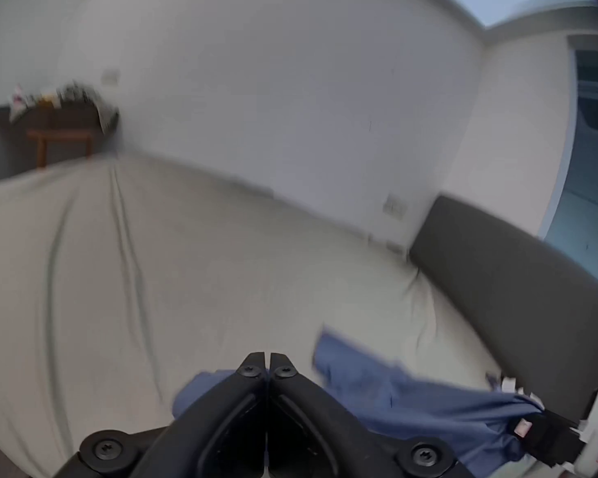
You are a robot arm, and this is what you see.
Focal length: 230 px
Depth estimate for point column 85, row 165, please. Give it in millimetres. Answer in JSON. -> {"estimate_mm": 715}
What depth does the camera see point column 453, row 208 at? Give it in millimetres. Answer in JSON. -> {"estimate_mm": 1250}
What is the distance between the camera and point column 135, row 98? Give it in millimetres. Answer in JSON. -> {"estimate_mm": 1128}
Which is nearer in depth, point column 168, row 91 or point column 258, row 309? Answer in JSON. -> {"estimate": "point column 258, row 309"}
